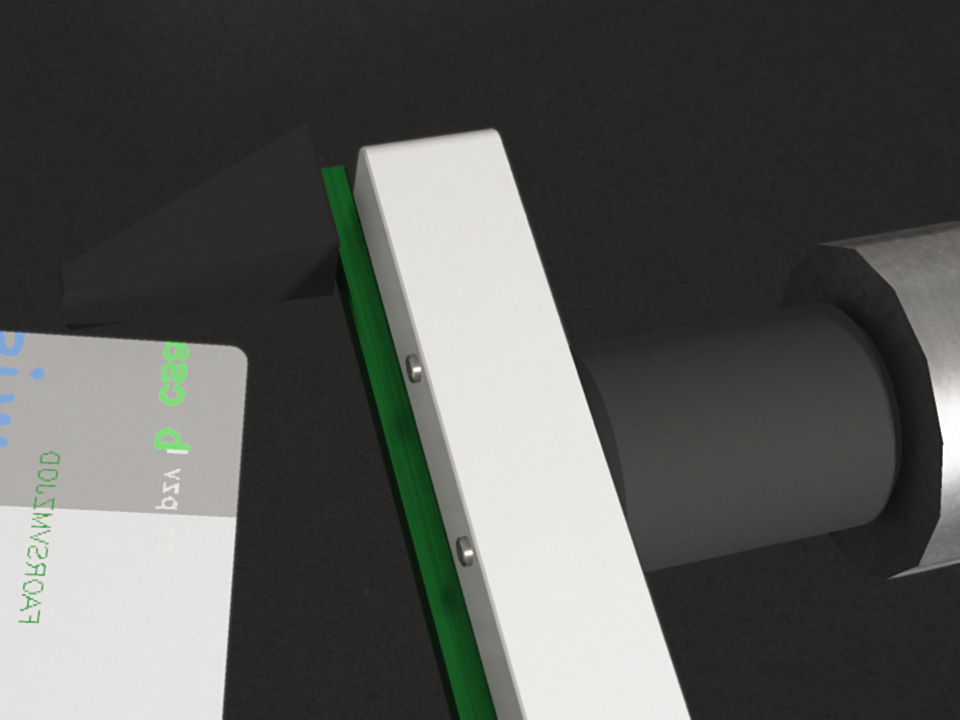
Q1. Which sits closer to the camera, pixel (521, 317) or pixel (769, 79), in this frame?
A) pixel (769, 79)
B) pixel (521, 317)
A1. B) pixel (521, 317)

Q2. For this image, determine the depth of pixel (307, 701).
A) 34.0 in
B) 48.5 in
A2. B) 48.5 in

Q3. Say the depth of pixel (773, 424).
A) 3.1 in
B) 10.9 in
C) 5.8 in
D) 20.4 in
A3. B) 10.9 in

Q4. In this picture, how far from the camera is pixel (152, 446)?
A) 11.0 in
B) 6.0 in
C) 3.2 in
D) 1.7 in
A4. A) 11.0 in

